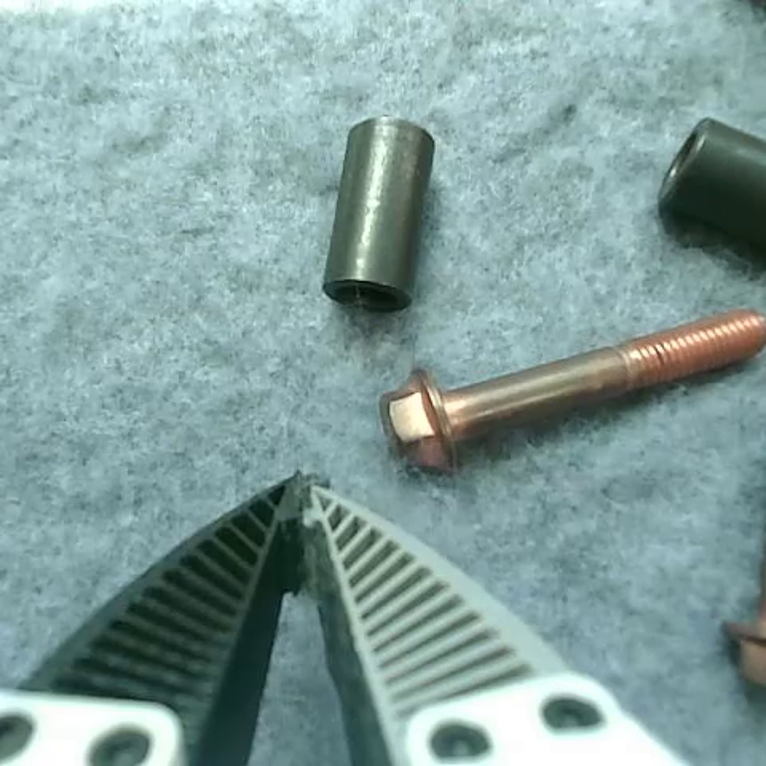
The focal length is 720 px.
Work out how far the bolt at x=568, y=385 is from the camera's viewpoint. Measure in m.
It's about 0.133 m away.
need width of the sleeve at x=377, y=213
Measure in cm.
roughly 1.7 cm
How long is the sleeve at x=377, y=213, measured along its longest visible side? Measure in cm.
around 3.7 cm
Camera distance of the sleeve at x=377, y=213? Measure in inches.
That's 5.3 in.
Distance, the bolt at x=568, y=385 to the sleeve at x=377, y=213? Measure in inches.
The distance is about 1.9 in.
